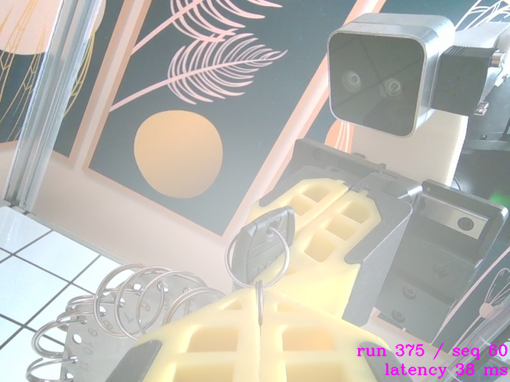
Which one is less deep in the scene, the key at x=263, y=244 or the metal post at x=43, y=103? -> The key is closer to the camera.
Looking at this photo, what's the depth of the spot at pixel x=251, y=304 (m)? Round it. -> I'd estimate 0.08 meters.
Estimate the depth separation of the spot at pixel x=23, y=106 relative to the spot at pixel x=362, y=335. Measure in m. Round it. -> 0.49 meters behind.
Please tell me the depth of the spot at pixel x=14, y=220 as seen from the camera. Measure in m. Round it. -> Looks like 0.57 meters.
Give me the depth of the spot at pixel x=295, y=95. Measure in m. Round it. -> Maybe 0.57 meters.
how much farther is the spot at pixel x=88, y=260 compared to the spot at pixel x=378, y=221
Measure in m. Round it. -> Around 0.45 meters deeper.
